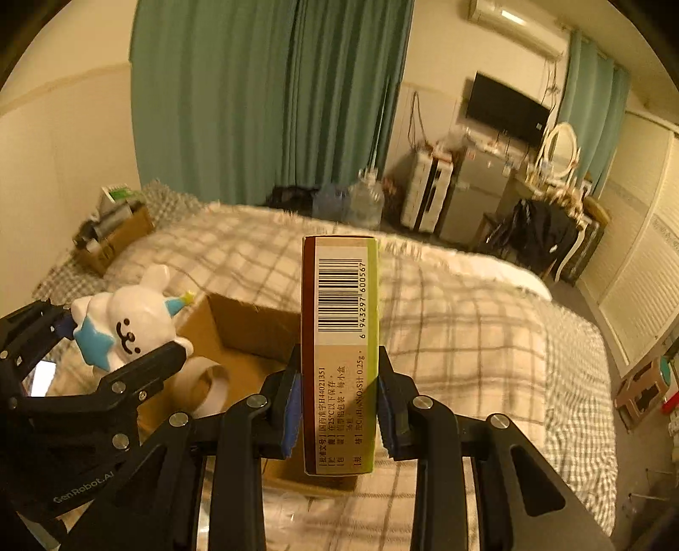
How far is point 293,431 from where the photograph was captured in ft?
0.252

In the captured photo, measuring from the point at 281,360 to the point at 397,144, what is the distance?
211.3cm

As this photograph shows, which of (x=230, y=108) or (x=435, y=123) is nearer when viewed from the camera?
(x=230, y=108)

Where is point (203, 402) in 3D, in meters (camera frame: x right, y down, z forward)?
(-0.155, 0.135, 0.248)

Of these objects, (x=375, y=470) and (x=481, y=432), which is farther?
(x=375, y=470)

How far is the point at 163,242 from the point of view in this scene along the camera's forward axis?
0.425 meters

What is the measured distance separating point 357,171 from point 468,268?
179.0 cm

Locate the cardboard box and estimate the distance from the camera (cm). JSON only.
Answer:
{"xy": [251, 326], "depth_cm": 31.8}

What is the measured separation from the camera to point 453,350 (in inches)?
13.23

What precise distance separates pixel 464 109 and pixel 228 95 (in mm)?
1730

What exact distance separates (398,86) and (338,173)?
38.00 inches

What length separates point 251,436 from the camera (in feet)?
0.201

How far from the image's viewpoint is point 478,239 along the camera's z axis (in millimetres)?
1572

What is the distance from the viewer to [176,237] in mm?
449

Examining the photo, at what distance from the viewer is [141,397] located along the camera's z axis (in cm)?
8.2

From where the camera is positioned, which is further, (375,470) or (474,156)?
(474,156)

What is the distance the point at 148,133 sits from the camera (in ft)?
2.237

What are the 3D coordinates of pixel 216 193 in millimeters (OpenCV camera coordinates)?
(-718, -528, 1341)
